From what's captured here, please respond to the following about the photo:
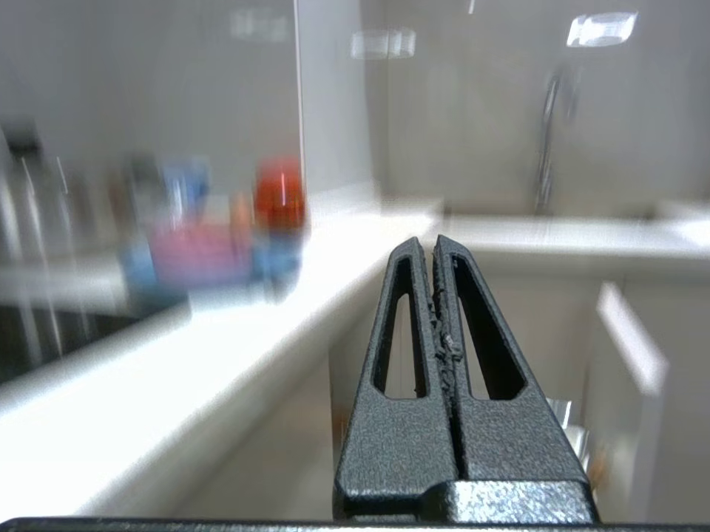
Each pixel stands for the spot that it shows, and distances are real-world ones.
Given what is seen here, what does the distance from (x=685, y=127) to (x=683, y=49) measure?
0.200m

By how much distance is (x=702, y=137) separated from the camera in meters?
1.258

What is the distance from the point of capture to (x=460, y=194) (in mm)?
1512

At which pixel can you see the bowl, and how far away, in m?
(197,256), 0.509 m

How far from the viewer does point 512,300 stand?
86.8 centimetres

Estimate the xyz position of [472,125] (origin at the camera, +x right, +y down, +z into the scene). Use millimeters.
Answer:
(358, -425, 1445)

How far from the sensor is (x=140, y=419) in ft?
0.952

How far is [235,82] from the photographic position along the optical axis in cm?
86.7

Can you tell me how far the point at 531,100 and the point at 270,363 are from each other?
127.8 centimetres

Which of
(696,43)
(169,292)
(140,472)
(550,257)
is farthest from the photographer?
(696,43)

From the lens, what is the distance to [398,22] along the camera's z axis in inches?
56.61

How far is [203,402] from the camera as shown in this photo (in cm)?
30.6

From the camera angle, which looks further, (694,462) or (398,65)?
(398,65)

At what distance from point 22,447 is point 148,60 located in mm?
822

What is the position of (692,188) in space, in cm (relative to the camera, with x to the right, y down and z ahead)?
(94.6, -21.9, 129.3)

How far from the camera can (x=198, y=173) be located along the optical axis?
3.074 feet

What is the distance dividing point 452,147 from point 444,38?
0.313 metres

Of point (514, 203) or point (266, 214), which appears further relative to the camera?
point (514, 203)
